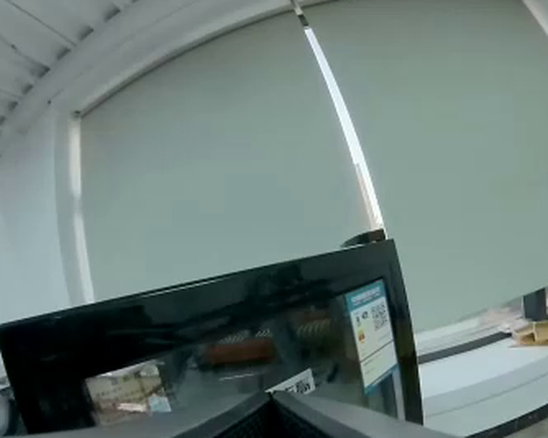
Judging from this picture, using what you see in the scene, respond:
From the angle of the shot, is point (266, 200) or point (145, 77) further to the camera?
point (145, 77)

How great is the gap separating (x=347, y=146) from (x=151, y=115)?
45.65 inches

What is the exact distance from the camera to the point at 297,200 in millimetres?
1188

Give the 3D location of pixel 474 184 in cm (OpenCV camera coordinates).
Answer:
(93.4, -20.1, 100.0)

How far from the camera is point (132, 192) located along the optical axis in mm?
1384

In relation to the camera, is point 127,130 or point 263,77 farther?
point 127,130

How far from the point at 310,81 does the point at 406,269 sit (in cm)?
105.1

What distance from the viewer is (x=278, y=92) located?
50.99 inches

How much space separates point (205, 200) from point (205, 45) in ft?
3.404

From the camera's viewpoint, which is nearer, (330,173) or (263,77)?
(330,173)

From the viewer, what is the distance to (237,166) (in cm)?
127.3

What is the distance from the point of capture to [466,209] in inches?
39.04

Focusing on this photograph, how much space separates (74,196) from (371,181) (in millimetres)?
1800

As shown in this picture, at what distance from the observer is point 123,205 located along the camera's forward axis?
1383 millimetres

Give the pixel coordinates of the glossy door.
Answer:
(214,337)

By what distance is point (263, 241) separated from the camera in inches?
46.87

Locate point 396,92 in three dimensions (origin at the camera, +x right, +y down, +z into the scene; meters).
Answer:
(0.595, -0.647, 1.145)

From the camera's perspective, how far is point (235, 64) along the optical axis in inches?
54.31
